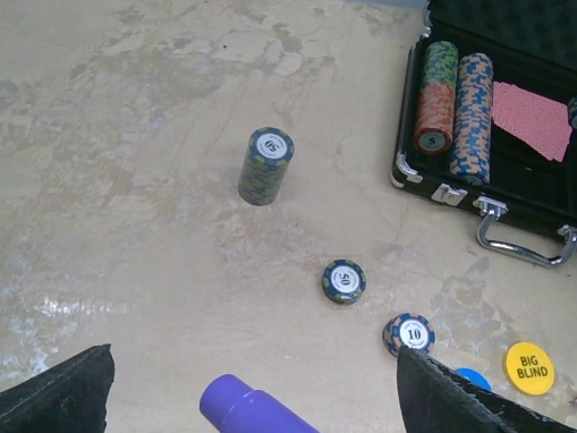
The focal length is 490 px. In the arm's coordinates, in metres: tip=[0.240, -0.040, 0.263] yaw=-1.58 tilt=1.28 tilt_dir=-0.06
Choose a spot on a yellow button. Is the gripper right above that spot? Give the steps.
Yellow button: pixel (531, 367)
Going straight down, the gripper lands at: (228, 404)
Gap right in the image ≈ 0.296 m
Gap up in the image ≈ 0.075 m
Image right, in the arm's axes = (cos(yaw), sin(yaw)) = (cos(-1.58), sin(-1.58)) = (-0.009, -1.000)
Image up, in the arm's axes = (-sin(yaw), cos(yaw)) = (1.000, -0.009)
Move = gap right · image right + gap up · image up = 0.296 · (-0.009, -1.000) + 0.075 · (1.000, -0.009) = (0.072, -0.297) m
New position = tip + move = (0.240, -0.040) + (0.072, -0.297) = (0.312, -0.337) m
Length of the move = √(0.072² + (-0.297)²) = 0.306 m
Lined up (within 0.02 m)? 0.306 ≥ 0.02, so no
